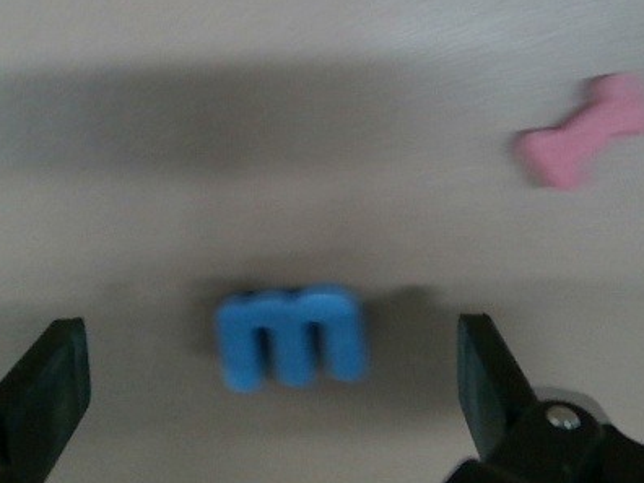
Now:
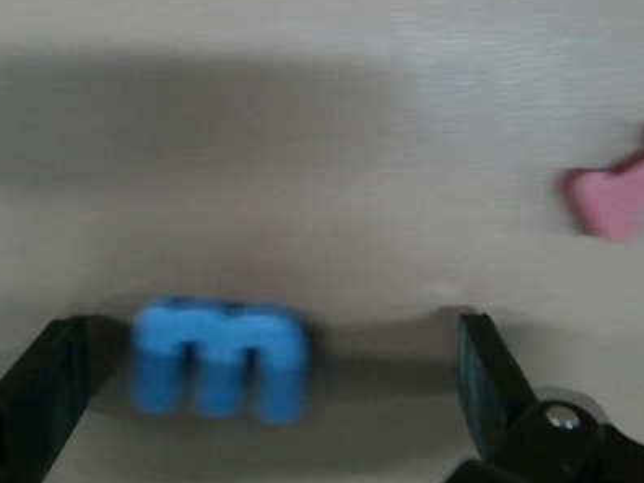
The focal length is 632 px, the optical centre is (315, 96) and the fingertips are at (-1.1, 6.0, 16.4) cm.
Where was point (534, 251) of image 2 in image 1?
[498, 206]
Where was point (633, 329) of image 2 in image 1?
[593, 263]
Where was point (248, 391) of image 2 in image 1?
[318, 358]
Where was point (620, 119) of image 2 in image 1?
[557, 80]
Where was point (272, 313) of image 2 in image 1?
[326, 290]
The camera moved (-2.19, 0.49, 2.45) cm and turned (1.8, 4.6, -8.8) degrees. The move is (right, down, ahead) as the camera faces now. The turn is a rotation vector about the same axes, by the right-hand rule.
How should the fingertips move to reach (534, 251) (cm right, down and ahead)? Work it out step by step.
Same point in image 1: (498, 206)
Lens distortion: small
Without the rotation = (498, 206) rotated by (-1.8, -4.6, 8.8) degrees = (425, 247)
Shift in x = 425 - 534 = -109 px
Pixels from centre = 425 - 315 = 110 px
Depth = (focal length * move right - pixels from centre * move ahead) / shift = (632 * (-2.19) - 110 * 2.45) / (-109) = (-1384.08 - 269.5) / (-109) = -1653.58 / (-109) = 15.2 cm
Right of the camera = (x - centre x) * depth / focal length = (534 - 315) * 15.2 / 632 = 5.3 cm
Down from the camera = (y - centre y) * depth / focal length = (251 - 96) * 15.2 / 632 = 3.7 cm
Offset = (right, down, depth) - fingertips = (5.3, 3.7, 15.2) - (-1.1, 6.0, 16.4) = (6.4, -2.3, -1.2) cm
Is that point where the fingertips would close? no
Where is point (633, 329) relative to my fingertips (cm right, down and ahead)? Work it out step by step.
Same point in image 1: (593, 263)
Lens distortion: small
Without the rotation = (593, 263) rotated by (-1.8, -4.6, 8.8) degrees = (508, 315)
Shift in x = 508 - 633 = -125 px
Pixels from centre = 508 - 315 = 193 px
Depth = (focal length * move right - pixels from centre * move ahead) / shift = (632 * (-2.19) - 193 * 2.45) / (-125) = (-1384.08 - 472.85) / (-125) = -1856.93 / (-125) = 14.9 cm
Right of the camera = (x - centre x) * depth / focal length = (633 - 315) * 14.9 / 632 = 7.5 cm
Down from the camera = (y - centre y) * depth / focal length = (329 - 96) * 14.9 / 632 = 5.5 cm
Offset = (right, down, depth) - fingertips = (7.5, 5.5, 14.9) - (-1.1, 6.0, 16.4) = (8.6, -0.5, -1.5) cm
Is that point where the fingertips would close? no
